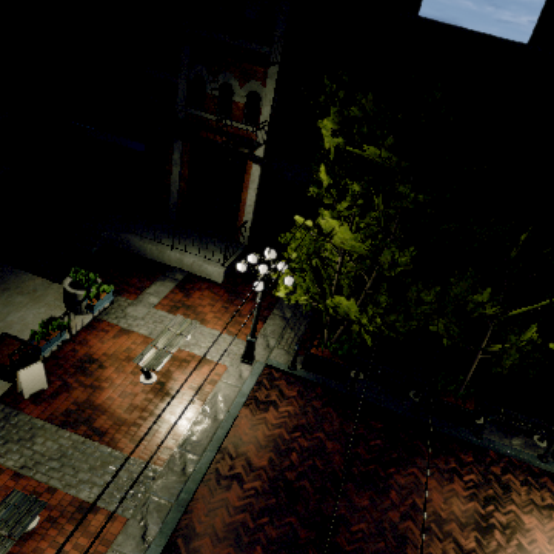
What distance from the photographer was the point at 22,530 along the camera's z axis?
8609 mm

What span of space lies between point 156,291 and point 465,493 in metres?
10.8

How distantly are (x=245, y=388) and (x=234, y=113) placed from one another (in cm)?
932

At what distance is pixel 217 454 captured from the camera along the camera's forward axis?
1146 cm

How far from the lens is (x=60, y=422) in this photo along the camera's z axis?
1134 cm

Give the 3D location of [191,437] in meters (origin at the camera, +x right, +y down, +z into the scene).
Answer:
(-1.98, 3.78, 11.56)

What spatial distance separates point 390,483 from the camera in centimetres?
1159

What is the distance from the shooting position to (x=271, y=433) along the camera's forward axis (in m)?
12.3

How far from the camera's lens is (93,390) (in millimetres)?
12299

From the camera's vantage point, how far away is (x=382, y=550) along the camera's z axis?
10.1 metres

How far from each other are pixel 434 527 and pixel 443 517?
389mm

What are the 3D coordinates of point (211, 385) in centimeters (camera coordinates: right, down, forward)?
(-171, 289, 1313)

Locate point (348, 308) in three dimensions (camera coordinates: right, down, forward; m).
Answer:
(1.90, 0.82, 12.71)

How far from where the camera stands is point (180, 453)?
439 inches

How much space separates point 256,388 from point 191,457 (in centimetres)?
295

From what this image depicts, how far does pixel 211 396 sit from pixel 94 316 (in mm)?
4499

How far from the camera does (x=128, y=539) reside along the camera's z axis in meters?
9.33

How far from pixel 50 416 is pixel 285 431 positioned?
554cm
